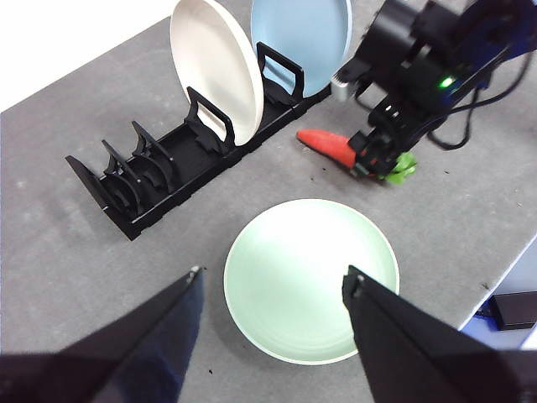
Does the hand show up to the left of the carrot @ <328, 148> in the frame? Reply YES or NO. YES
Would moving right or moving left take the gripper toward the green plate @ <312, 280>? right
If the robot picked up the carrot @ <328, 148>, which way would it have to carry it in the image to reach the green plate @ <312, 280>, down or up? down
